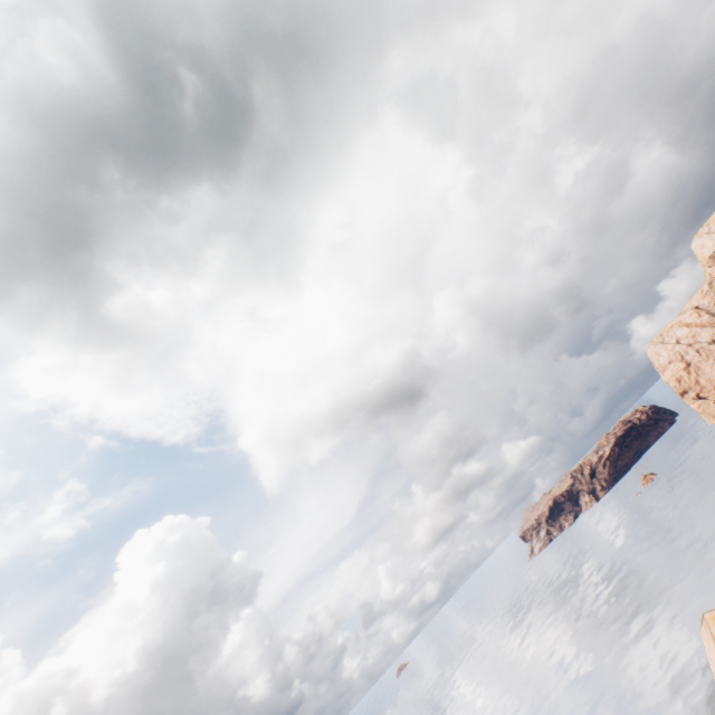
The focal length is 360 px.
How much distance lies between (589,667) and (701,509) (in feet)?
131

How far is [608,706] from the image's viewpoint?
52.2 m

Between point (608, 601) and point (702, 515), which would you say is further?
point (608, 601)

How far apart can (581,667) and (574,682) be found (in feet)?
10.5

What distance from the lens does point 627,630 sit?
63.1m

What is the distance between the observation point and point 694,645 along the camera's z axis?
47.5 meters

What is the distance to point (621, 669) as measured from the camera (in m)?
56.1

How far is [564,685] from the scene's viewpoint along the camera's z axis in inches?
2608

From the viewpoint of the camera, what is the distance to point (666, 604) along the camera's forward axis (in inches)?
2341

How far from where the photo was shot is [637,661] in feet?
179

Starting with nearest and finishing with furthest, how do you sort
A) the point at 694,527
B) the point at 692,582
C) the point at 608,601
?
the point at 692,582
the point at 694,527
the point at 608,601

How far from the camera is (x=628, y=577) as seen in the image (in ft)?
259

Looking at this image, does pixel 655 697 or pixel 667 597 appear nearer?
pixel 655 697

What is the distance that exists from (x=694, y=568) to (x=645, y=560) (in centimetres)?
2019

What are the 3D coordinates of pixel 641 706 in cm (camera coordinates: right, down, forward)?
(3726, 4575, 4684)

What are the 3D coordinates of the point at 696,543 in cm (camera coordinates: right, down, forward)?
(6289, 3450, 6631)

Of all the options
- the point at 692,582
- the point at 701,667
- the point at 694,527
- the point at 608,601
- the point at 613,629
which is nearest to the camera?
the point at 701,667

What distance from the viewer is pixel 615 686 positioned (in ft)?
178

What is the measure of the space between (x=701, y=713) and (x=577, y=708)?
1028 inches

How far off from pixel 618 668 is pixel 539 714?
66.1 feet

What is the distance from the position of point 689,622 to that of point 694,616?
4.00 feet

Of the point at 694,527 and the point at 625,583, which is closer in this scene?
the point at 694,527

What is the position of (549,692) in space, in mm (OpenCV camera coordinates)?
(37013, 64638, 69062)
